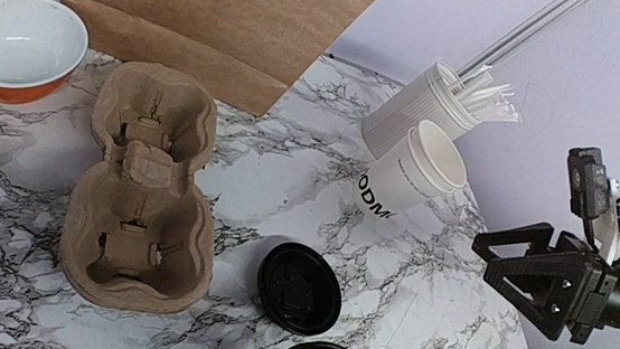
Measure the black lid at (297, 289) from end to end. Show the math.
Real size: about 8.9 cm
Edges: (266, 258), (333, 325)
Size in pixels = sqrt((333 - 266)^2 + (325 - 258)^2) = 95 px
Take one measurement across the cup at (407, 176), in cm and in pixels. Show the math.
Real size: about 7.1 cm
Edges: (393, 148), (420, 203)
Size in pixels = sqrt((420 - 393)^2 + (203 - 148)^2) = 61 px
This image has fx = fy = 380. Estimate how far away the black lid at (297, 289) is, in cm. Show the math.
Depth = focal length * real size / size in pixels = 380 * 8.9 / 95 = 35.6 cm
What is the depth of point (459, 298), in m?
0.54
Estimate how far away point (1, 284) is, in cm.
20.9
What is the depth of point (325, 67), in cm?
58.1
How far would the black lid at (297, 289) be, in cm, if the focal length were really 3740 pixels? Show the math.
Depth = focal length * real size / size in pixels = 3740 * 8.9 / 95 = 350.4 cm
